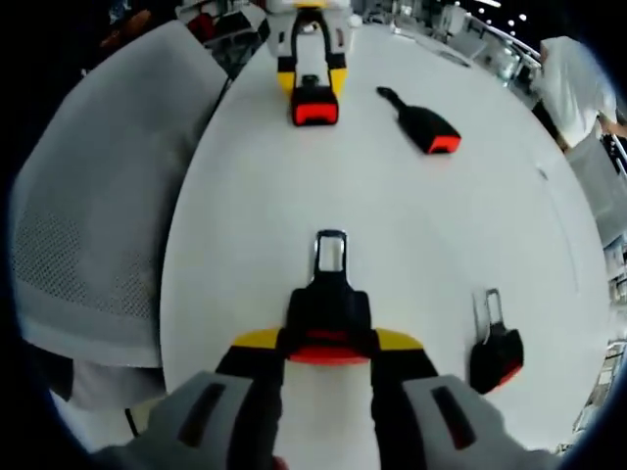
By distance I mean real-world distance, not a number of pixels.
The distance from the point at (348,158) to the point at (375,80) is 220 mm.
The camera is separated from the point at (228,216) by 159 mm.
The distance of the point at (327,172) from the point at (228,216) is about 93 mm.
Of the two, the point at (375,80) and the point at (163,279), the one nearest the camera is the point at (163,279).
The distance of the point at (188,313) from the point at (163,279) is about 41 mm.
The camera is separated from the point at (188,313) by 127 mm.
